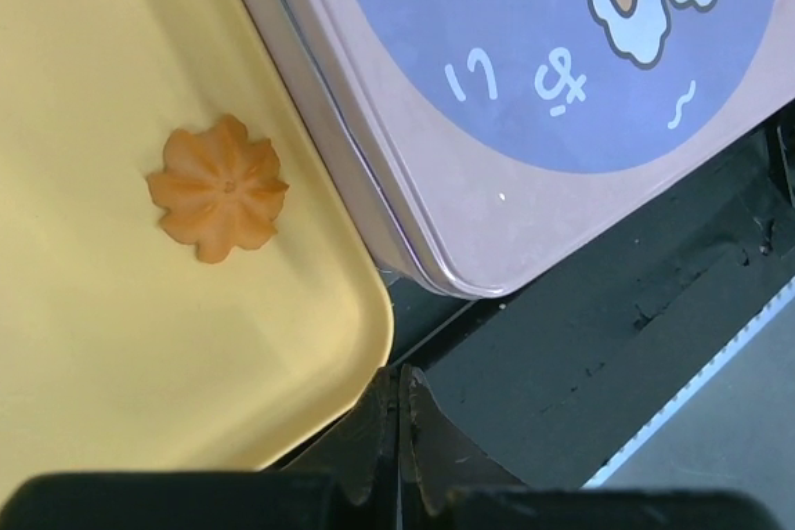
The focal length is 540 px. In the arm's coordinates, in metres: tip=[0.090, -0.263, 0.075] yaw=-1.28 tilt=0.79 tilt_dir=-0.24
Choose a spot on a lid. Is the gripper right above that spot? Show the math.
Lid: at (519, 110)
Spot straight below the gripper: (326, 330)
Gap right in the image ≈ 0.036 m
Gap up in the image ≈ 0.072 m
Image right, in the arm's axes = (cos(yaw), sin(yaw)) = (cos(-1.28), sin(-1.28)) = (0.287, -0.958)
Image up, in the arm's axes = (-sin(yaw), cos(yaw)) = (0.958, 0.287)
Move = gap right * image right + gap up * image up = 0.036 * (0.287, -0.958) + 0.072 * (0.958, 0.287) = (0.079, -0.014) m
New position = tip + move = (0.090, -0.263) + (0.079, -0.014) = (0.169, -0.277) m
Distance to move = sqrt(0.079^2 + (-0.014)^2) = 0.080 m
Lined up (within 0.02 m)? 0.080 >= 0.02, so no
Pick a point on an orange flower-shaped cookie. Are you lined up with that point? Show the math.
Orange flower-shaped cookie: at (220, 191)
Spot straight below the gripper: (326, 330)
Gap right in the image ≈ -0.037 m
Gap up in the image ≈ 0.052 m
Image right, in the arm's axes = (cos(yaw), sin(yaw)) = (cos(-1.28), sin(-1.28)) = (0.287, -0.958)
Image up, in the arm's axes = (-sin(yaw), cos(yaw)) = (0.958, 0.287)
Move = gap right * image right + gap up * image up = -0.037 * (0.287, -0.958) + 0.052 * (0.958, 0.287) = (0.039, 0.050) m
New position = tip + move = (0.090, -0.263) + (0.039, 0.050) = (0.129, -0.213) m
Distance to move = sqrt(0.039^2 + 0.050^2) = 0.063 m
Lined up (within 0.02 m)? 0.063 >= 0.02, so no
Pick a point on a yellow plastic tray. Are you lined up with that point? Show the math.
Yellow plastic tray: at (104, 350)
Spot straight below the gripper: (326, 330)
Gap right in the image ≈ -0.074 m
Gap up in the image ≈ 0.002 m
Image right, in the arm's axes = (cos(yaw), sin(yaw)) = (cos(-1.28), sin(-1.28)) = (0.287, -0.958)
Image up, in the arm's axes = (-sin(yaw), cos(yaw)) = (0.958, 0.287)
Move = gap right * image right + gap up * image up = -0.074 * (0.287, -0.958) + 0.002 * (0.958, 0.287) = (-0.019, 0.071) m
New position = tip + move = (0.090, -0.263) + (-0.019, 0.071) = (0.071, -0.192) m
Distance to move = sqrt((-0.019)^2 + 0.071^2) = 0.073 m
Lined up (within 0.02 m)? 0.073 >= 0.02, so no
